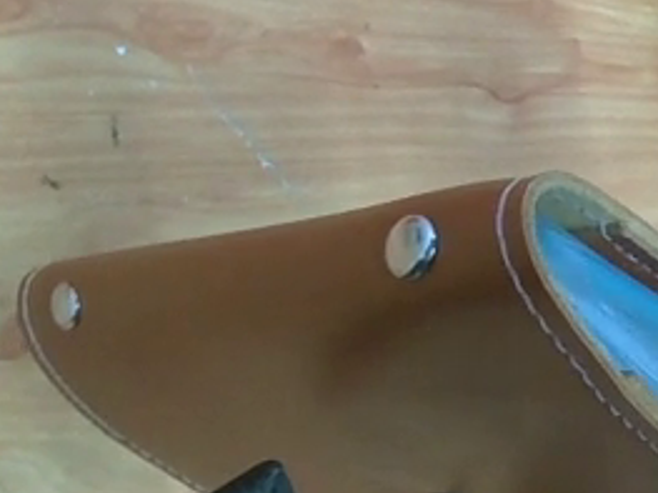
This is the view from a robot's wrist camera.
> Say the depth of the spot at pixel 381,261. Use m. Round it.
Around 0.13 metres.
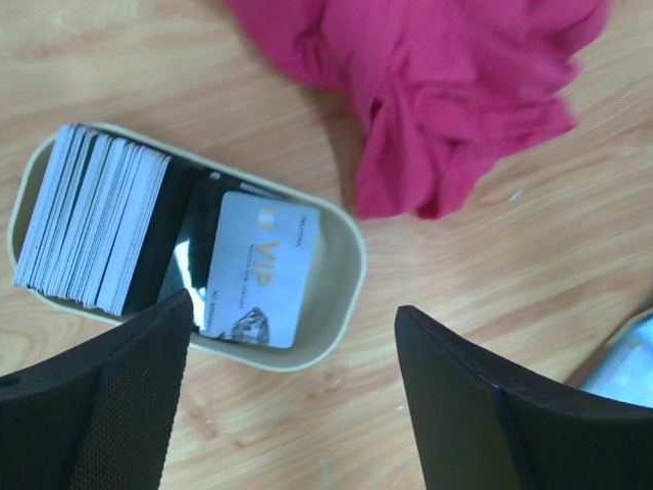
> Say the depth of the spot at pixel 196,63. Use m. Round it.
Around 0.26 metres.
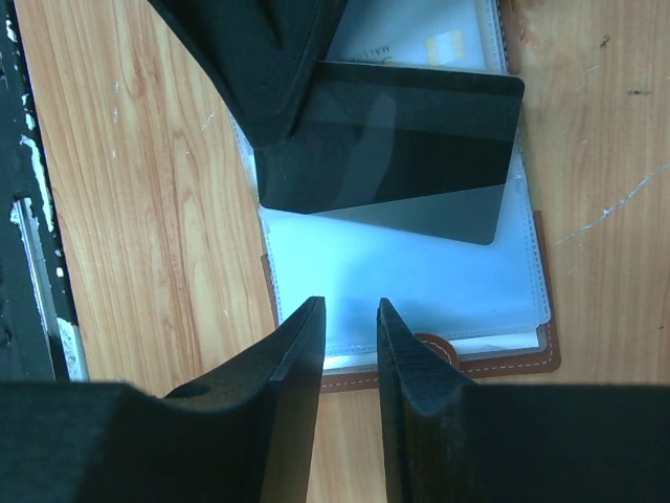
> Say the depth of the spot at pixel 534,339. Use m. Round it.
Around 0.15 metres.
